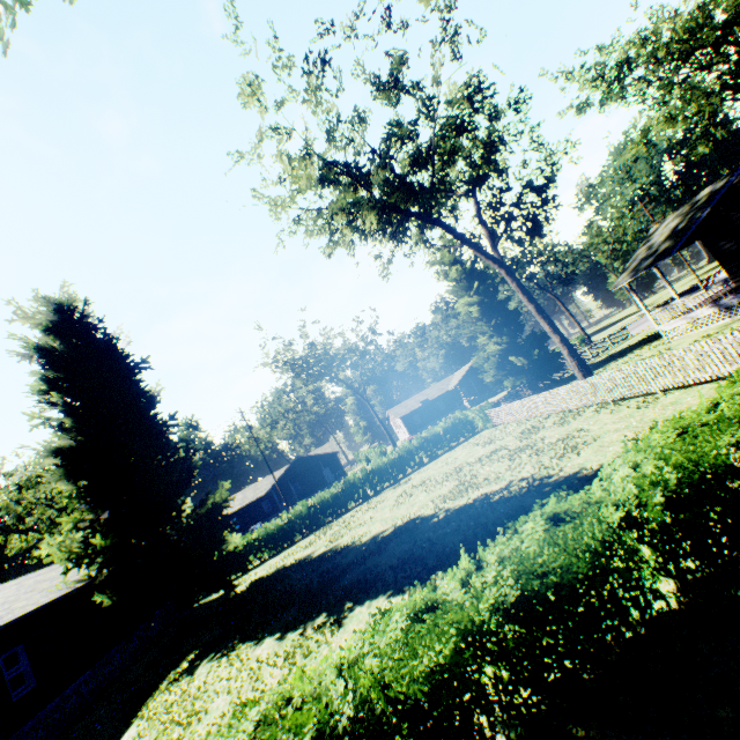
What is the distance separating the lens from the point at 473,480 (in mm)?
16391

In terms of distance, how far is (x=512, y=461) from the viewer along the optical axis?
15.5 m

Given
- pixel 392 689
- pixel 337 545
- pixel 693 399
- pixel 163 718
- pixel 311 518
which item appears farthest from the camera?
pixel 311 518

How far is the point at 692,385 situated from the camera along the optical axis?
12680 mm

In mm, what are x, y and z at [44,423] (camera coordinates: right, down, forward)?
(-16467, 2720, 18719)

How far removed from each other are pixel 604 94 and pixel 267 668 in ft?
143

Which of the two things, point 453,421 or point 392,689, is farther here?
point 453,421

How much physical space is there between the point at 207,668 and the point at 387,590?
7007 millimetres

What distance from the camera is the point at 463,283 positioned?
3278cm

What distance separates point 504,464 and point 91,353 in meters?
22.3

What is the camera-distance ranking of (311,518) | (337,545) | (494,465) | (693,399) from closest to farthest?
1. (693,399)
2. (494,465)
3. (337,545)
4. (311,518)

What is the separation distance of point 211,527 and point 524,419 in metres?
19.8

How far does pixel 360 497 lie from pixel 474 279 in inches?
829

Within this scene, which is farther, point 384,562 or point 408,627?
point 384,562

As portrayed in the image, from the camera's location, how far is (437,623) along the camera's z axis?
4.12 meters

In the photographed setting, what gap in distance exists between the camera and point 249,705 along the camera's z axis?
14.4ft

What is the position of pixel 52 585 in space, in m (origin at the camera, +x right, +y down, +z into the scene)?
(-14.86, 10.10, 17.33)

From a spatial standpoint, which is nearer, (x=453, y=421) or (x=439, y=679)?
(x=439, y=679)

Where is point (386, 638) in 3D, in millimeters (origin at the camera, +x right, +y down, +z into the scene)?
(198, 3170, 4363)

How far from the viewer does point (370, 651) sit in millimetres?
4086

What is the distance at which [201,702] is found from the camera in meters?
9.80

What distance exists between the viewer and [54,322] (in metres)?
20.5

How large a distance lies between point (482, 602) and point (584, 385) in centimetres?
1567
